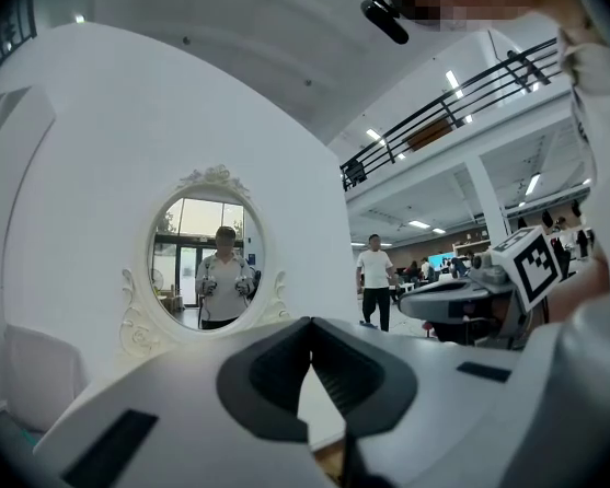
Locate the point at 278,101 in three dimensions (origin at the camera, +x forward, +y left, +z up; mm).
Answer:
(3086, 631, 3334)

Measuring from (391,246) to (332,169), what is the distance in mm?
4316

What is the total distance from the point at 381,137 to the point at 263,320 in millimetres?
3187

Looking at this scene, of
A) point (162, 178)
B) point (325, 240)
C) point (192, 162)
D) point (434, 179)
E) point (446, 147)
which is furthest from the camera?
point (434, 179)

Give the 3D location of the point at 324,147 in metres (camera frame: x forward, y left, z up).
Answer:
(1.092, -0.143, 0.709)

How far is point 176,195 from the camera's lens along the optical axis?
51.1 centimetres

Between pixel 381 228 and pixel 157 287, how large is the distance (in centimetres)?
417.4

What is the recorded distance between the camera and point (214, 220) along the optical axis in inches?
24.10

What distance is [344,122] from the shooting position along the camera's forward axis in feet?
10.901

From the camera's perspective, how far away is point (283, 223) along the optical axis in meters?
0.746

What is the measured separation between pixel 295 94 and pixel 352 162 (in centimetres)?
206.8

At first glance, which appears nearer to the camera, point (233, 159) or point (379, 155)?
point (233, 159)

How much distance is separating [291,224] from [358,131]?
173.52 inches

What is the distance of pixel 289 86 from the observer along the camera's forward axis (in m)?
2.728

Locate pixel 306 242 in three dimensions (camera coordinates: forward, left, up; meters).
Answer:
(0.806, -0.005, 0.008)

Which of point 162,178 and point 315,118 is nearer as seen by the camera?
point 162,178

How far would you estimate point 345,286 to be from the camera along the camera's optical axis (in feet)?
3.014

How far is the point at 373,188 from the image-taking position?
8.322 ft

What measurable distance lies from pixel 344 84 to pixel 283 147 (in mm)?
3272

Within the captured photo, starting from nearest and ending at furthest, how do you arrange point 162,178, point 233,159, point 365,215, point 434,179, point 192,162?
point 162,178 < point 192,162 < point 233,159 < point 434,179 < point 365,215

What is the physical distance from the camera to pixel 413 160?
6.150ft

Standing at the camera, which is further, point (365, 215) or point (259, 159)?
point (365, 215)

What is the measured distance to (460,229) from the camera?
349.1 centimetres
